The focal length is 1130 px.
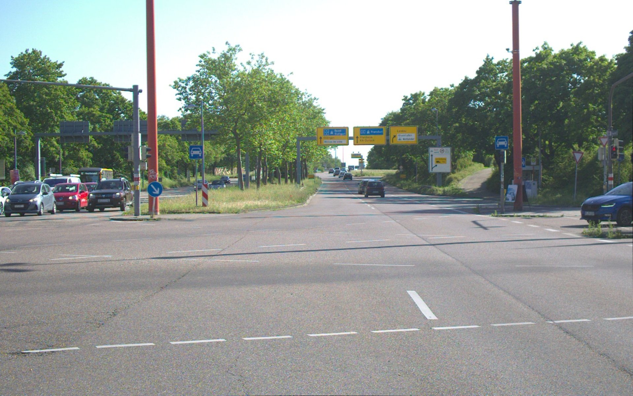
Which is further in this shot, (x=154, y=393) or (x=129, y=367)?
(x=129, y=367)

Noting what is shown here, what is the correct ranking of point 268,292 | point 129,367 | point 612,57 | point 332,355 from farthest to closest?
point 612,57
point 268,292
point 332,355
point 129,367

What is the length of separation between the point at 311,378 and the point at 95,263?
11796 millimetres

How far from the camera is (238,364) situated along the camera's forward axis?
9.60 metres

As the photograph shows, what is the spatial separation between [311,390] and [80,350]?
9.73ft

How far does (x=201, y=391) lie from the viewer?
843cm

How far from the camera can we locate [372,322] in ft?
40.9

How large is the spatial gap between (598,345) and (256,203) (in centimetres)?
4188

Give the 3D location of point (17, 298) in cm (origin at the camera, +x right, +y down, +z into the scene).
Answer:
(-384, 134, 1462)

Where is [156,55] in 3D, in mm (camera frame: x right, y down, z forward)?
(-6733, -5840, 48023)

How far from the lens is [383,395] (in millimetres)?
8294

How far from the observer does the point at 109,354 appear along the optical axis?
1010 centimetres

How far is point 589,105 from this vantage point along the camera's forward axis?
241ft

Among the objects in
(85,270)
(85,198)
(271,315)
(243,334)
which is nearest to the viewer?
(243,334)

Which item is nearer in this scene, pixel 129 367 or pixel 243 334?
pixel 129 367

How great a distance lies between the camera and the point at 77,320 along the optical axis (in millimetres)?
12451

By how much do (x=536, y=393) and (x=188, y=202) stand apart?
145 ft

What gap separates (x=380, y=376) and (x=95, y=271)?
34.2ft

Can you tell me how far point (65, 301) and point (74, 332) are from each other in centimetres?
275

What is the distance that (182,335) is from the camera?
1132 centimetres

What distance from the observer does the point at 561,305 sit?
14.1m

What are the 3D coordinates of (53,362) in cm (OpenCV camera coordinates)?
(-227, 146, 981)

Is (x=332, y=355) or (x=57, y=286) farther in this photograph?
(x=57, y=286)
